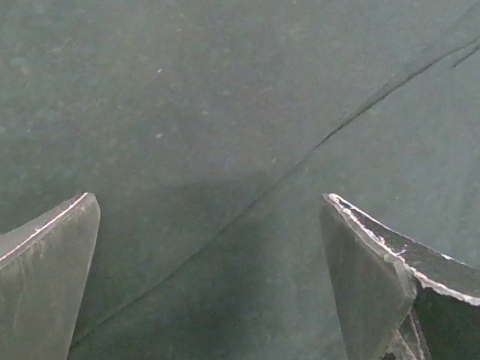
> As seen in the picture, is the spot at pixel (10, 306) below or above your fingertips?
below
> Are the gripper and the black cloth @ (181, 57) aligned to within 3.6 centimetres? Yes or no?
yes
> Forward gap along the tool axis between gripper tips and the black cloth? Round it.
approx. 6 centimetres
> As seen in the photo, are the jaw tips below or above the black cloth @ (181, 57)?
below
